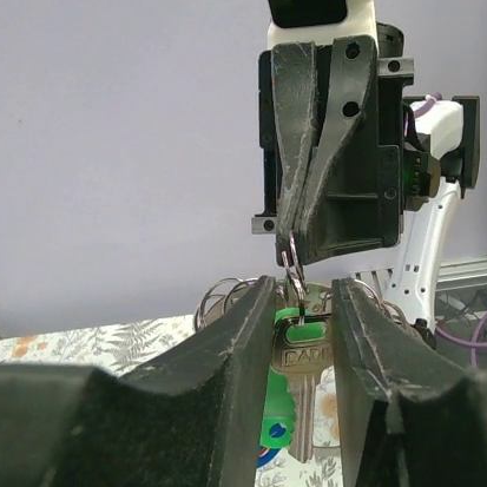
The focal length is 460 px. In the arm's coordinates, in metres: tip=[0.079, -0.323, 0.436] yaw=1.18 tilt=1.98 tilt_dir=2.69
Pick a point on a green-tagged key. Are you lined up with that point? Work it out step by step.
Green-tagged key: at (300, 367)
Where the gripper would land if it went straight down: (307, 329)
Gap right in the image: about -0.004 m
Gap up in the image: about -0.004 m
Image right, in the arm's axes = (cos(yaw), sin(yaw)) = (cos(1.18), sin(1.18)) = (0.381, 0.925)
Image up, in the arm's axes = (-sin(yaw), cos(yaw)) = (-0.925, 0.381)
Move = gap right * image right + gap up * image up = -0.004 * (0.381, 0.925) + (-0.004) * (-0.925, 0.381) = (0.002, -0.005) m
Goal = tip + move = (0.079, -0.323) + (0.002, -0.005) = (0.081, -0.328) m
Length of the move = sqrt(0.002^2 + (-0.005)^2) = 0.005 m
Lined up (within 0.02 m)? 0.005 < 0.02, so yes
